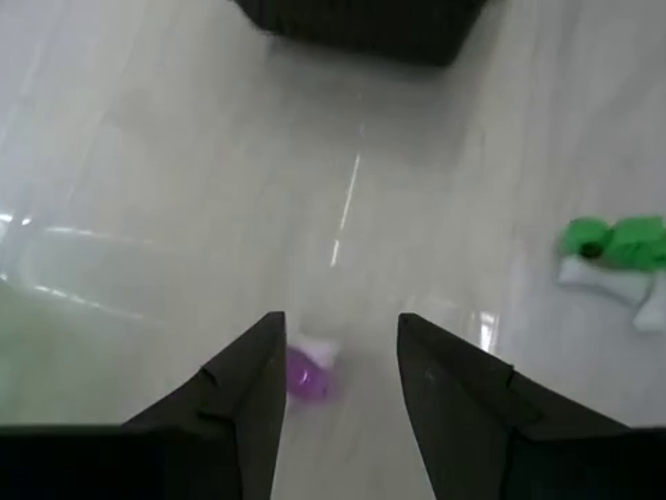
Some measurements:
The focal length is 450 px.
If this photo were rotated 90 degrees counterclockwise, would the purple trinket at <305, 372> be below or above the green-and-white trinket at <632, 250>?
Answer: below
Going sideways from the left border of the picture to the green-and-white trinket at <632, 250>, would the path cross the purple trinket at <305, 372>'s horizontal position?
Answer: yes
